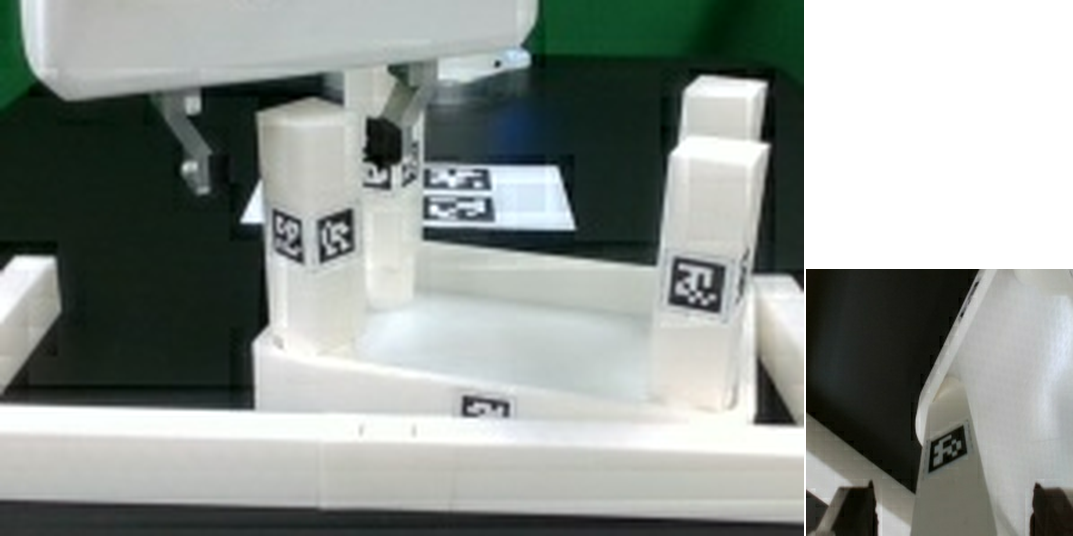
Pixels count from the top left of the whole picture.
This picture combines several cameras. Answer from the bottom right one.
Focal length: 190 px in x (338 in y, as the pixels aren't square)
From where the picture was taken, the panel at pixel [1027, 377] is about 18 cm away.
In camera coordinates, point [879, 485] has a depth of 18 cm.
For the leg at pixel [949, 448] versus point [935, 317], closer to the camera is the leg at pixel [949, 448].
From where the picture was taken, point [949, 517] is about 8 cm away.
Point [914, 471] lies at roughly 20 cm from the camera.
Looking through the camera, point [860, 342] is about 17 cm away.
